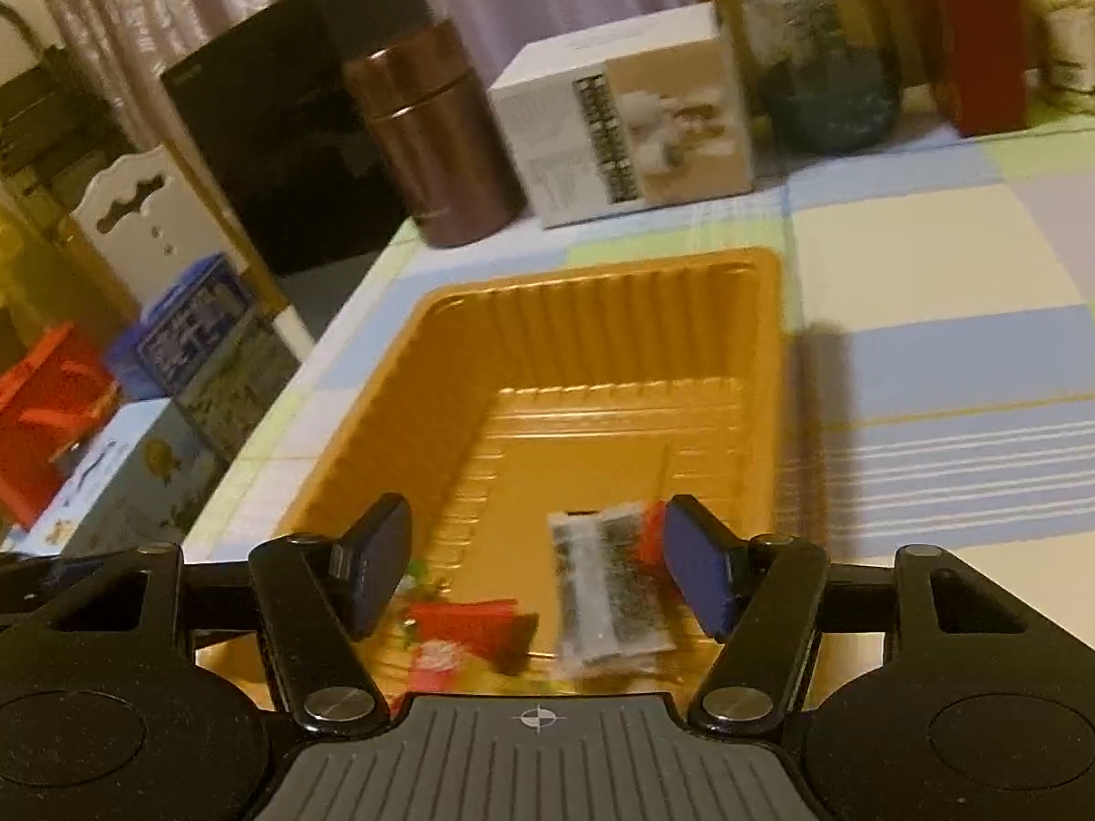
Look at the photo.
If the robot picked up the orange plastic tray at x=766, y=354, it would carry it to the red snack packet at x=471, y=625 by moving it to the left in the frame.
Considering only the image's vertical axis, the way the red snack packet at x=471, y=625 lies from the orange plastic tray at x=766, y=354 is down.
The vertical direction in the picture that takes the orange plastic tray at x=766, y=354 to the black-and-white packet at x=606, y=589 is down.
